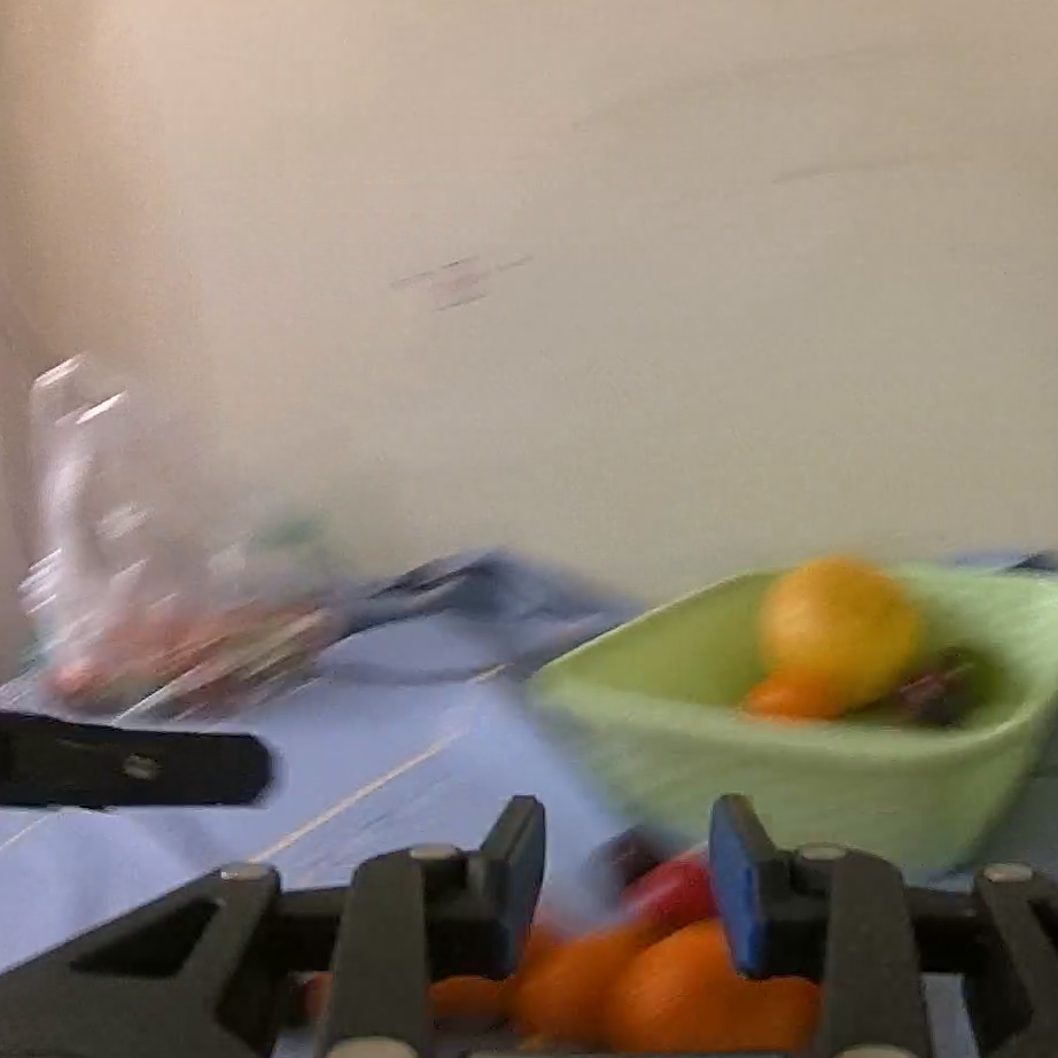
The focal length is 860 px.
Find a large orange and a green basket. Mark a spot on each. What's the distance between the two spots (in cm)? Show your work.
Large orange: pixel (838, 620), depth: about 33.3 cm
Green basket: pixel (806, 786), depth: about 23.9 cm
Offset in the image plane: about 5.8 cm
Depth offset = 33.3 - 23.9 = 9.4 cm
Distance = sqrt(offset in the image plane^2 + depth offset^2) = sqrt(5.8^2 + 9.4^2) = 11.0 cm
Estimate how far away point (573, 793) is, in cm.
32.1
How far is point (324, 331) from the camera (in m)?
0.520
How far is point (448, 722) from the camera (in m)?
0.399
